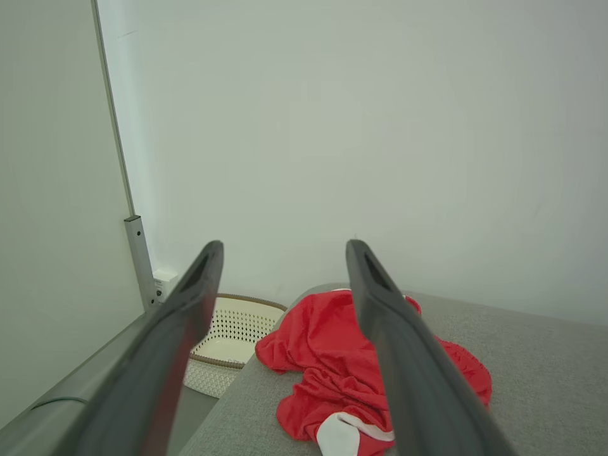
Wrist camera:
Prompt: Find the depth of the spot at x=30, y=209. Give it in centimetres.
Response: About 53.5 cm from the camera.

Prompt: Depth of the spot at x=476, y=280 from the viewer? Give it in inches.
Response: That's 23.4 in.

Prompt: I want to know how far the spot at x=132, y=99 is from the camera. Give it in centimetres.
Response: 73.4 cm, roughly.

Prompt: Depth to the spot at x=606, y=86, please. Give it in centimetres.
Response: About 45.4 cm from the camera.

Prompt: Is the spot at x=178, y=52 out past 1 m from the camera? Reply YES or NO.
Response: NO

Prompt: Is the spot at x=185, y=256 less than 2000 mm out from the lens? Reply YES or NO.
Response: YES

